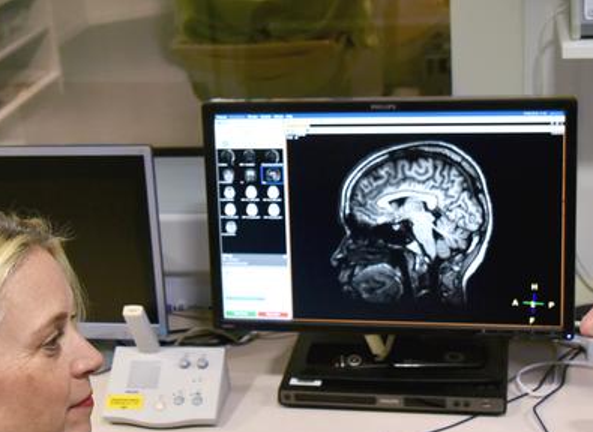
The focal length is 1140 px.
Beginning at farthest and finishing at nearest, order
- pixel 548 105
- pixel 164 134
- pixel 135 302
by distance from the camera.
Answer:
pixel 164 134 > pixel 135 302 > pixel 548 105

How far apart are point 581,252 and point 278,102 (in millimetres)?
671

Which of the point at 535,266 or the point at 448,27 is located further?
the point at 448,27

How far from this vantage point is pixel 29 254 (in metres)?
1.19

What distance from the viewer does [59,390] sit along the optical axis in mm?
1192

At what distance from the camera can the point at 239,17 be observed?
227 centimetres

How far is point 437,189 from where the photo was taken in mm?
1787

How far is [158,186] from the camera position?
7.43ft

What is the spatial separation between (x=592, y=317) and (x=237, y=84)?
121cm

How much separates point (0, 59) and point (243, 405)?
989mm

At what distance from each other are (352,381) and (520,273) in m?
0.33

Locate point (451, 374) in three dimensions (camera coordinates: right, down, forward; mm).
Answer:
(254, 260, 1854)

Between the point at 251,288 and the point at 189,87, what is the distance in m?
0.58

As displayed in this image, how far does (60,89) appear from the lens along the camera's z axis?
2422mm

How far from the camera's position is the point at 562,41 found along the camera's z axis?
178cm

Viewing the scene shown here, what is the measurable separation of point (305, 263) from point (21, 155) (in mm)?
526

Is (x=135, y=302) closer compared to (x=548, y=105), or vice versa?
(x=548, y=105)

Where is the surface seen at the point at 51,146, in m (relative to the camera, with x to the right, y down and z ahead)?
(-0.41, -0.12, 1.97)

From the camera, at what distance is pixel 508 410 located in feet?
5.92

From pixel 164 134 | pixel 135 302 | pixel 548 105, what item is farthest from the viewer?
pixel 164 134

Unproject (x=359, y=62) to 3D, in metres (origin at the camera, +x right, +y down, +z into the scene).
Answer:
(0.12, -0.30, 2.22)

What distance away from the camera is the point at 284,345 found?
2.07 m

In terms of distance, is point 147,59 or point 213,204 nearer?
point 213,204
